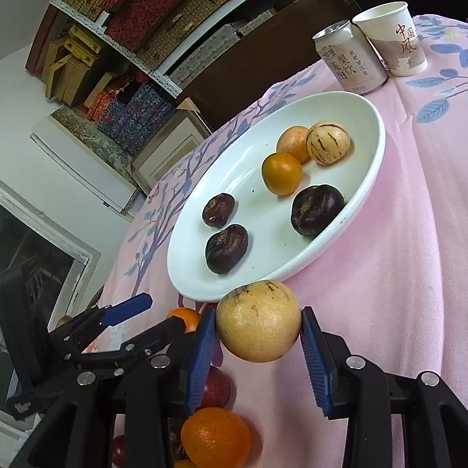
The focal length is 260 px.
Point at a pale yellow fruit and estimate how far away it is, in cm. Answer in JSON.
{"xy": [258, 317], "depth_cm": 10.3}
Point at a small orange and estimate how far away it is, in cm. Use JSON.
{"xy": [215, 435], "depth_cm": 11.5}
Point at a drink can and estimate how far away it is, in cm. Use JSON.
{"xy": [344, 48], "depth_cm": 20.8}
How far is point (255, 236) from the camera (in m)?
0.234
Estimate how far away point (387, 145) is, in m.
0.185
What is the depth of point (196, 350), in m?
0.083
